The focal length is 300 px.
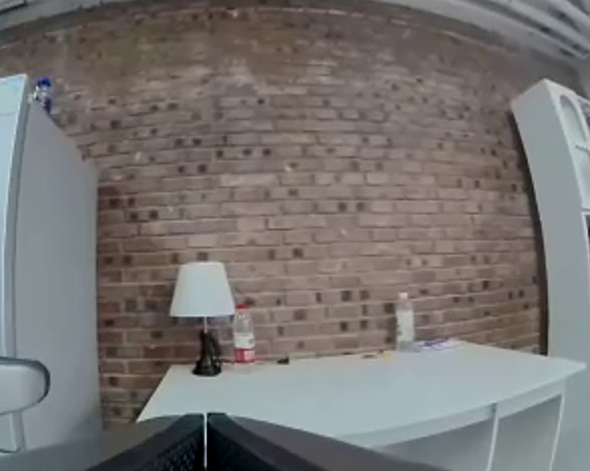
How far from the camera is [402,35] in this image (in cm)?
155.5

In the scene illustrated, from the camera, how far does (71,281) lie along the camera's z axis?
0.71 m

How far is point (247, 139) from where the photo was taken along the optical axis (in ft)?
3.98

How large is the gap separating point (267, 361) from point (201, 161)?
81.1cm

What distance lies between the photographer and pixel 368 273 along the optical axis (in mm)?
1227

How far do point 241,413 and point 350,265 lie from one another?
0.76m

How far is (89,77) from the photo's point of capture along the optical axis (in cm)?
110.3

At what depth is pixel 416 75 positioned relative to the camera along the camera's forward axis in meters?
1.50

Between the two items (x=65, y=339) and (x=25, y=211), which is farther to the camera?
(x=65, y=339)

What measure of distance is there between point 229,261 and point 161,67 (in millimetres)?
929

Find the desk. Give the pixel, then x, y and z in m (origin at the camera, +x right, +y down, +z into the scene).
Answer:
(364, 385), at (0.198, 0.388, 0.767)

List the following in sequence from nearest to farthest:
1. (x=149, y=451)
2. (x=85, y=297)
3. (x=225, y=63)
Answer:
(x=149, y=451) < (x=85, y=297) < (x=225, y=63)

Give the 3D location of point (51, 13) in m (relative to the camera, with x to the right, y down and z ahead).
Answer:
(-1.216, -1.296, 1.129)

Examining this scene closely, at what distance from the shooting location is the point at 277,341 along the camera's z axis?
1088mm

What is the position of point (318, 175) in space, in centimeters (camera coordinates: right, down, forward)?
(9.6, -24.1, 125.3)

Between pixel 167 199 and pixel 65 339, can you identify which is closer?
pixel 65 339

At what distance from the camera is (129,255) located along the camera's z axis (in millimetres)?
1010

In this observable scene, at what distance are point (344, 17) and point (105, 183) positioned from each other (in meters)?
1.46
